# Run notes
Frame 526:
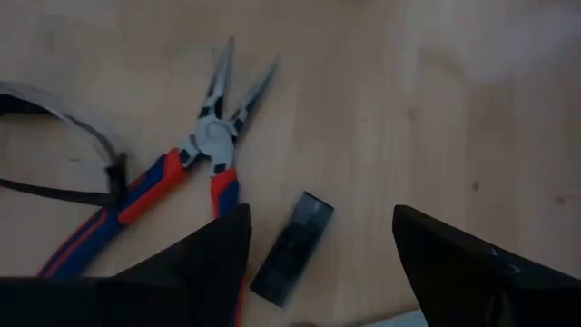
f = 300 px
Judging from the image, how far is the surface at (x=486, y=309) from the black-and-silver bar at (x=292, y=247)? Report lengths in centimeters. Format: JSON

{"estimate_cm": 11.9}

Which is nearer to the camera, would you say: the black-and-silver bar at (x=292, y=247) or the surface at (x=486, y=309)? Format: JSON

{"estimate": "surface at (x=486, y=309)"}

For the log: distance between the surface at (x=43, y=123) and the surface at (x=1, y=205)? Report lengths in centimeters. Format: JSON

{"estimate_cm": 5.1}

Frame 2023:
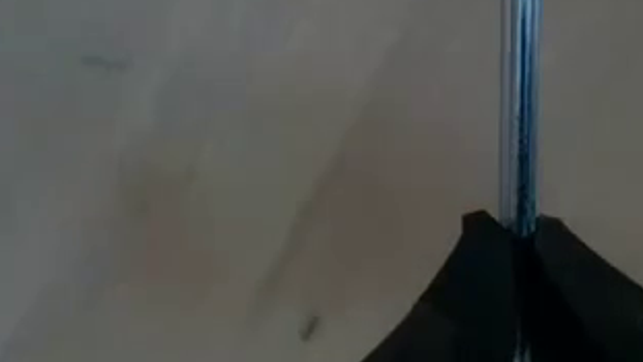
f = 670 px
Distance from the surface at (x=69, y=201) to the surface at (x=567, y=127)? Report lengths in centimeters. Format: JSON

{"estimate_cm": 12.2}

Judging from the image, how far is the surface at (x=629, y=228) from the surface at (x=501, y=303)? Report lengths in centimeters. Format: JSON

{"estimate_cm": 11.7}

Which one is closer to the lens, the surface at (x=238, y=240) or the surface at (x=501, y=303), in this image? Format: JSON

{"estimate": "surface at (x=501, y=303)"}

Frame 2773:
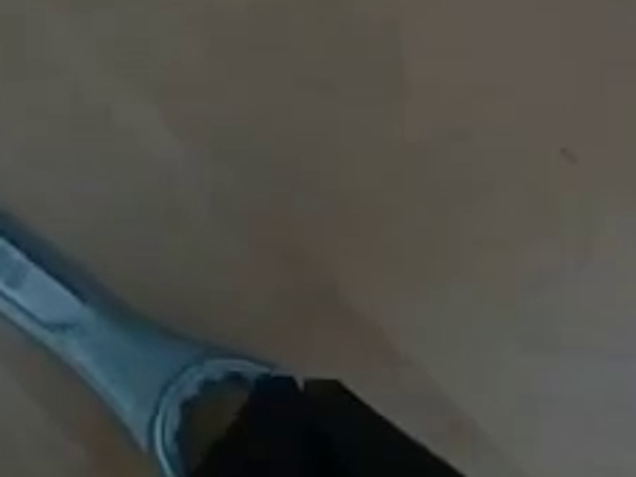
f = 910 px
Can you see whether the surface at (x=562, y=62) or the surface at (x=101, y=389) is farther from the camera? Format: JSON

{"estimate": "surface at (x=562, y=62)"}

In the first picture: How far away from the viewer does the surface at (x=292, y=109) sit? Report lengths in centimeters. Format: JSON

{"estimate_cm": 20.3}

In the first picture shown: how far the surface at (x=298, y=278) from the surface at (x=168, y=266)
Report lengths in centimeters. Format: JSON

{"estimate_cm": 11.9}

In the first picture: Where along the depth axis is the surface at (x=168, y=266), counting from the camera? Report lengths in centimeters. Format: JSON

{"estimate_cm": 6.2}

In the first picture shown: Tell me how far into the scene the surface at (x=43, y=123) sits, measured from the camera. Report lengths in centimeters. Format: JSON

{"estimate_cm": 17.6}

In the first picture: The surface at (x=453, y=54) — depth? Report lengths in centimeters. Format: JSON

{"estimate_cm": 23.5}

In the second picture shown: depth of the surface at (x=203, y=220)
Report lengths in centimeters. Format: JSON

{"estimate_cm": 16.8}

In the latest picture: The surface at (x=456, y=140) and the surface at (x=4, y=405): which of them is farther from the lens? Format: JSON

{"estimate": "surface at (x=456, y=140)"}

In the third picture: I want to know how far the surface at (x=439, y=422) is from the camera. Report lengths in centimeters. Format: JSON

{"estimate_cm": 13.9}

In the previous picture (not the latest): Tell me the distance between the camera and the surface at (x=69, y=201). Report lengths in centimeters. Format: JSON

{"estimate_cm": 16.7}

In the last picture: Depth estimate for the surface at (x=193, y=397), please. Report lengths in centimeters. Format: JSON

{"estimate_cm": 12.5}

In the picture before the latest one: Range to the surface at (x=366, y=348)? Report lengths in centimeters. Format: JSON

{"estimate_cm": 17.2}

